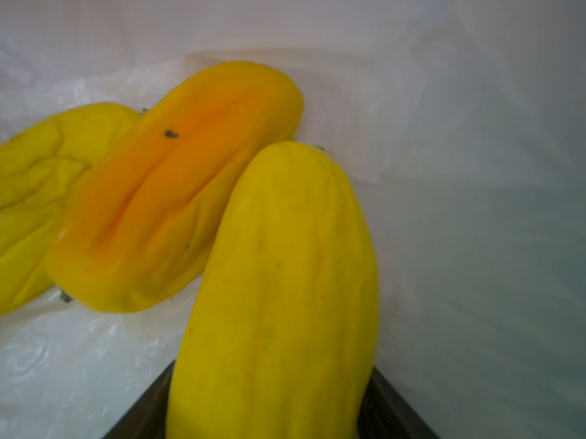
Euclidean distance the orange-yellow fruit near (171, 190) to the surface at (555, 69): 21 cm.
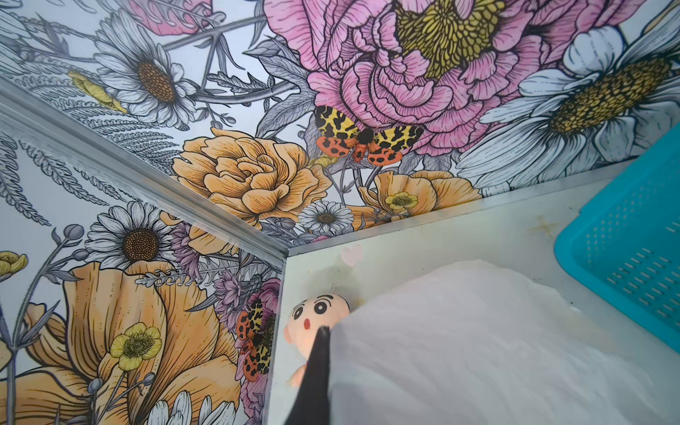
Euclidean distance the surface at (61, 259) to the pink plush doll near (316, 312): 36 cm.
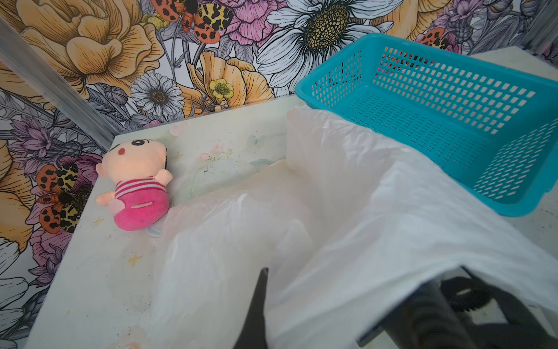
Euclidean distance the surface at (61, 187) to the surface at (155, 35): 37 cm.
